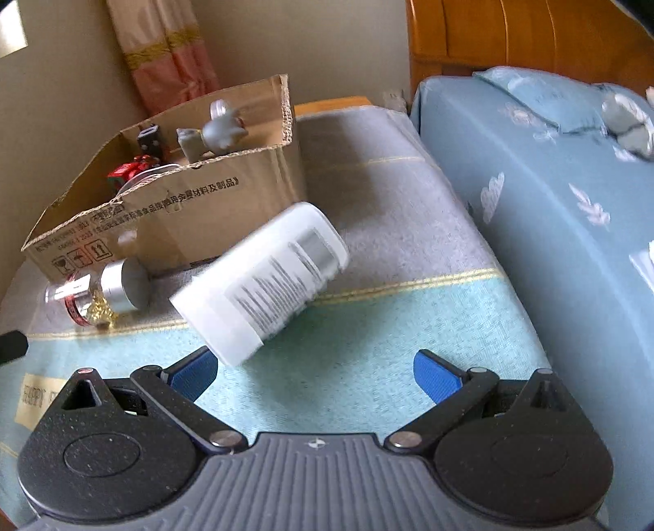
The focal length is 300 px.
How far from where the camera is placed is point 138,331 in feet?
0.634

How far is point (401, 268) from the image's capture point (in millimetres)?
193

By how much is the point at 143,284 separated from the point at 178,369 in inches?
5.49

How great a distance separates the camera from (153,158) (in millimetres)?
299

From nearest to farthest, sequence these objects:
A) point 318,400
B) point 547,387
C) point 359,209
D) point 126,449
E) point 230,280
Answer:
point 126,449
point 547,387
point 230,280
point 318,400
point 359,209

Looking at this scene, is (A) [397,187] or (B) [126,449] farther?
(A) [397,187]

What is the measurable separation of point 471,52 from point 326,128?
2.844ft

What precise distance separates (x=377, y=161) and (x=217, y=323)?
0.761 ft

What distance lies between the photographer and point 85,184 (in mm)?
263

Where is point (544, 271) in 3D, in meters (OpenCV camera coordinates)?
(0.396, -0.015, 0.421)

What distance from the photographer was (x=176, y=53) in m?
0.604

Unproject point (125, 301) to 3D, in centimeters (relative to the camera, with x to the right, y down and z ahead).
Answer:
(-13.1, 1.5, 17.9)

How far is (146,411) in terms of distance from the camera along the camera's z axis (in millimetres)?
78

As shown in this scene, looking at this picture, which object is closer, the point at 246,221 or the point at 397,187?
the point at 246,221

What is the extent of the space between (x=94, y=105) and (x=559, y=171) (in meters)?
1.065

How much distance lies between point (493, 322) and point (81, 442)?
193 millimetres

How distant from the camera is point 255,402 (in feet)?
0.497

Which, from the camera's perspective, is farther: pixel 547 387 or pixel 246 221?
pixel 246 221

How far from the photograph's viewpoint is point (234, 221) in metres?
0.195

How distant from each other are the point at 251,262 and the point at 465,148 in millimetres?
729

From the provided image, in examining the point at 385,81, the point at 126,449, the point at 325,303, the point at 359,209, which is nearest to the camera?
the point at 126,449

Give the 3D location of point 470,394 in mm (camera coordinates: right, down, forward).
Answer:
(43, 32, 74)

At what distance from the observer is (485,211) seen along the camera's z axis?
0.606m
